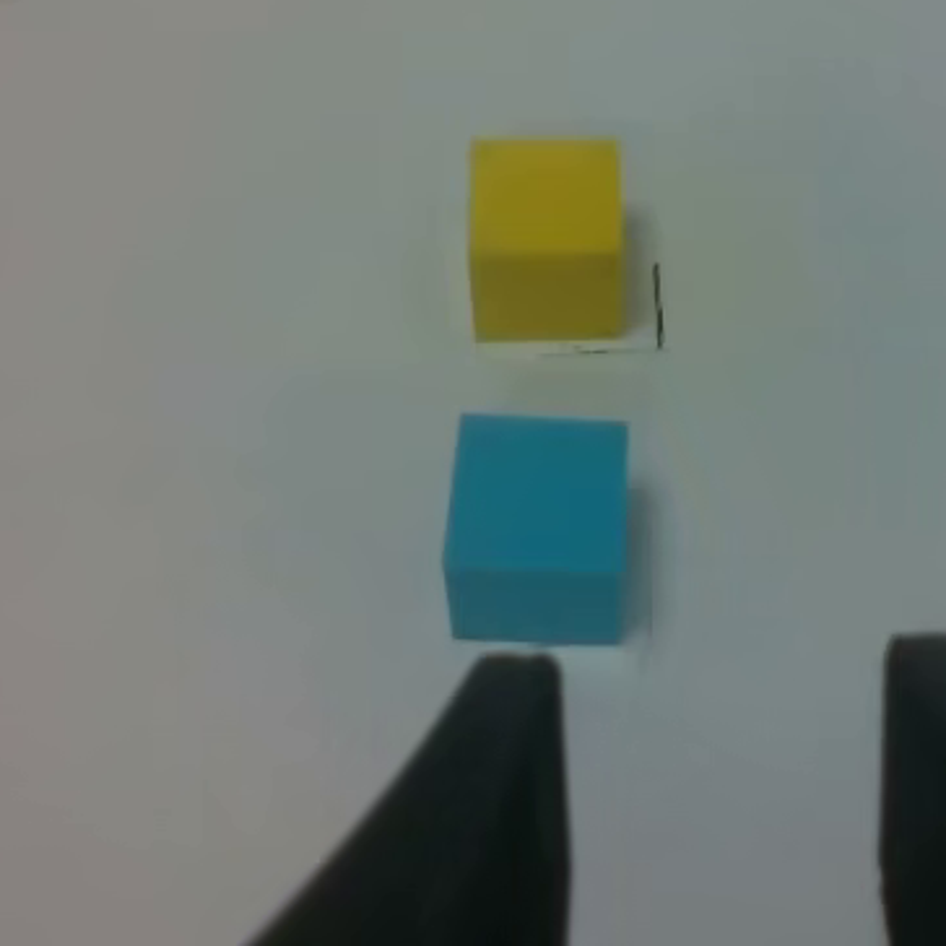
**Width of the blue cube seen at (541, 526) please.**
1.6 inches

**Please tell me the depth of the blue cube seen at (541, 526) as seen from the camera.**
14.3 inches

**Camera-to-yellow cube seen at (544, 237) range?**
16.3 inches

